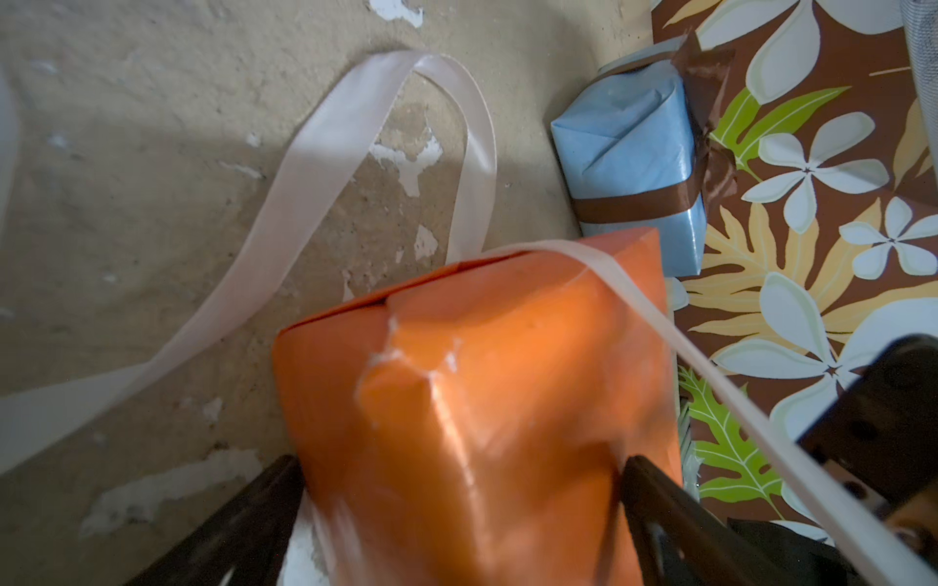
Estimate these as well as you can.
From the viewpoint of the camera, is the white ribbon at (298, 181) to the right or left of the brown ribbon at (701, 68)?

left

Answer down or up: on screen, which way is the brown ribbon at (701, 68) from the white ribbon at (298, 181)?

up

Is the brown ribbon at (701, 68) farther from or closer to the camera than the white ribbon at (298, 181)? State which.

farther

